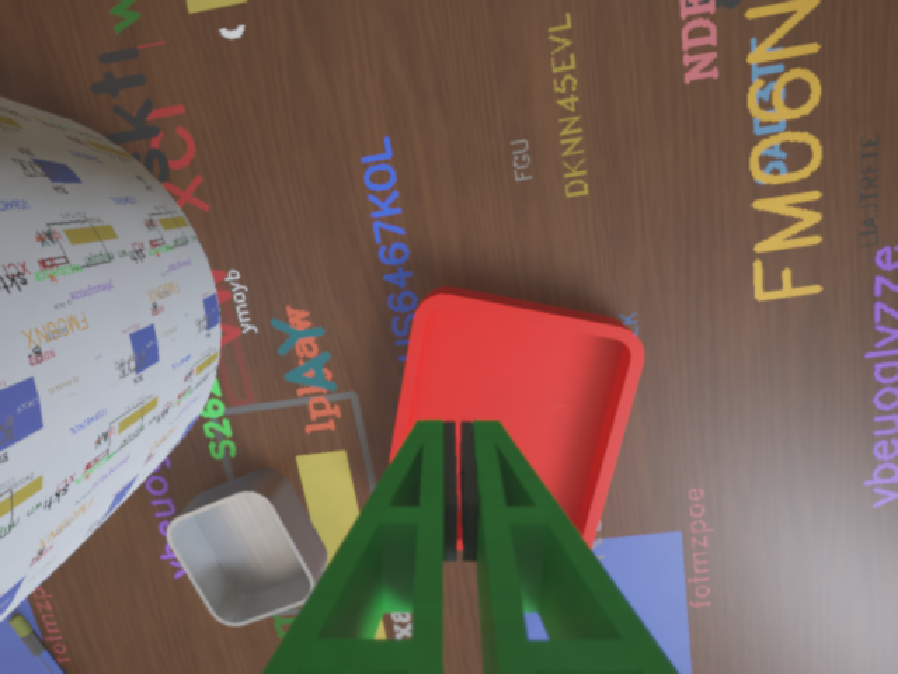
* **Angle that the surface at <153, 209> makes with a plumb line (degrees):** 5°
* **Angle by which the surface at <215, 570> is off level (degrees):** 89°
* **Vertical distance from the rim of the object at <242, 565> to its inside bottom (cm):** 2.3 cm
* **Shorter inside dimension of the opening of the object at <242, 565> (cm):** 5.7 cm
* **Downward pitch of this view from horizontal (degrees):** 75°
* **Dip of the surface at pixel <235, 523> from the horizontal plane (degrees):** 0°
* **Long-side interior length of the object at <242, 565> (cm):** 6.4 cm
